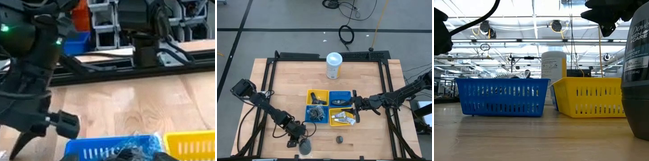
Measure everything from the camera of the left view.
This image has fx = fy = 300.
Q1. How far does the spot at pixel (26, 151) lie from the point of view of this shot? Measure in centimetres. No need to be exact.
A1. 45

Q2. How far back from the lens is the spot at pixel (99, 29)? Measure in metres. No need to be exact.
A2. 2.31

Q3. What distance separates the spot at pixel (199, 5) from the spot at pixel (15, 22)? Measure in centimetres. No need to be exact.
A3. 206

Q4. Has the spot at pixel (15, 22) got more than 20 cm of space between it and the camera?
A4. yes

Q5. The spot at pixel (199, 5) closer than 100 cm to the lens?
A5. no

